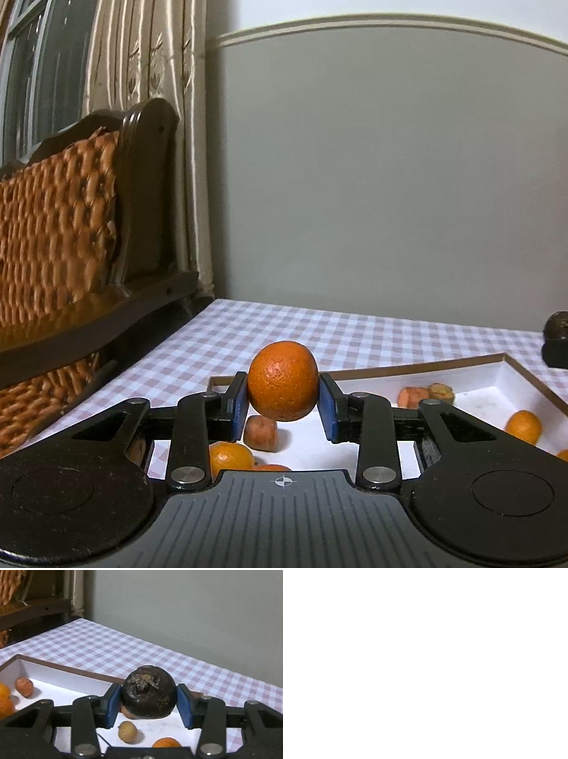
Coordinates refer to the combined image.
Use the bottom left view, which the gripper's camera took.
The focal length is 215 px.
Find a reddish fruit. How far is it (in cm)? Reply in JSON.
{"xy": [24, 685], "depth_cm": 29.2}
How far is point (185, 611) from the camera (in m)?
0.53
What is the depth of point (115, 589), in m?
0.64
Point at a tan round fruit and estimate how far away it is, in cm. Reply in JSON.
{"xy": [127, 730], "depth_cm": 24.9}
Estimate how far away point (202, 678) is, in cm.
42.5
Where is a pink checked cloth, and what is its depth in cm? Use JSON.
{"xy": [125, 649], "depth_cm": 50.9}
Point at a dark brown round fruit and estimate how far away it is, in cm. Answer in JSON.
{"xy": [149, 692], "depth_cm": 13.1}
